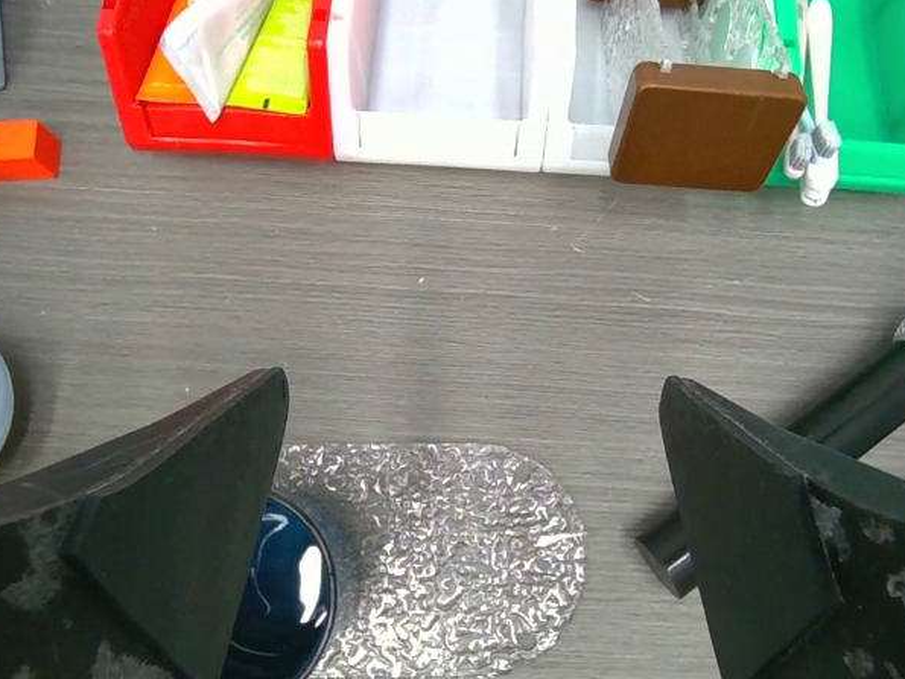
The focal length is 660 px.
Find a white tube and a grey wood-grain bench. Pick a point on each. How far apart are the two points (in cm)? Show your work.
White tube: at (231, 15), depth: about 37.1 cm
Grey wood-grain bench: at (443, 283), depth: about 39.1 cm
Offset in the image plane: about 19.3 cm
Depth offset = 39.1 - 37.1 = 2.0 cm
Distance = sqrt(offset in the image plane^2 + depth offset^2) = sqrt(19.3^2 + 2.0^2) = 19.4 cm
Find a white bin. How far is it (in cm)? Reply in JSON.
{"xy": [443, 40], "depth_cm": 43.6}
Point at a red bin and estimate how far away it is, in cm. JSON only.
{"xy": [117, 40], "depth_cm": 34.7}
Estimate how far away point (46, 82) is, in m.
0.420
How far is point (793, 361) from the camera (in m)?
0.386
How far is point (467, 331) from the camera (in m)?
0.384
